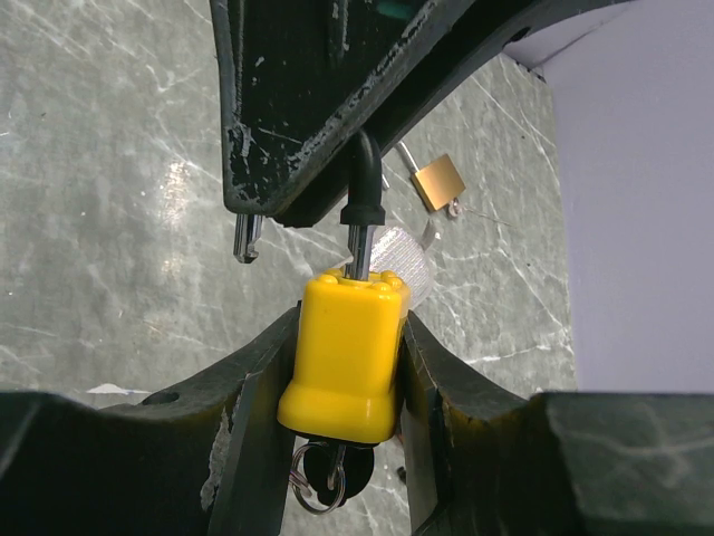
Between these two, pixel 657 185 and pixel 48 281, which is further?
pixel 657 185

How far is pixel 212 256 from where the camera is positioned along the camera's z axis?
364mm

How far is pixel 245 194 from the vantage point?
92 mm

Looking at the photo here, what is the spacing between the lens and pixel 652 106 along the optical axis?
603 millimetres

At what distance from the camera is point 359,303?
0.10 meters

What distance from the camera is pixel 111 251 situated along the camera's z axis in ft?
1.05

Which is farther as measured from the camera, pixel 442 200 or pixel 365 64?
pixel 442 200

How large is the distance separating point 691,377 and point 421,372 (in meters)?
0.58

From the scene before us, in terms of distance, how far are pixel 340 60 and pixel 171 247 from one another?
30.2cm

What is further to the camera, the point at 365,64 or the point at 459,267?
the point at 459,267

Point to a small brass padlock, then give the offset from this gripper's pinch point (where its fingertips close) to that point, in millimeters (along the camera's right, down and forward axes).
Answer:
(437, 179), offset (91, -120, 369)

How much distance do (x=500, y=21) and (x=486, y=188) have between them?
50.6 cm

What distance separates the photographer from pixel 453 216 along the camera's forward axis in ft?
1.74

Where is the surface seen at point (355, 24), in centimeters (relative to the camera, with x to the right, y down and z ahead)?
(-0.2, -4.6, 8.3)

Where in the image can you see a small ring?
(333,478)

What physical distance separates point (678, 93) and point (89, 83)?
680mm

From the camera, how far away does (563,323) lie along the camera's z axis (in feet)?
2.08

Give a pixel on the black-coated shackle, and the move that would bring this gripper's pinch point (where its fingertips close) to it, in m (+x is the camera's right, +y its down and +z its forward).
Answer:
[363, 190], offset (0.005, -0.036, -0.049)

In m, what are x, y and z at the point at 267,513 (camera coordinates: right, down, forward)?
(-0.021, 0.054, 0.095)

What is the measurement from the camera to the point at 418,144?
1.742ft

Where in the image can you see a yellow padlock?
(346, 352)
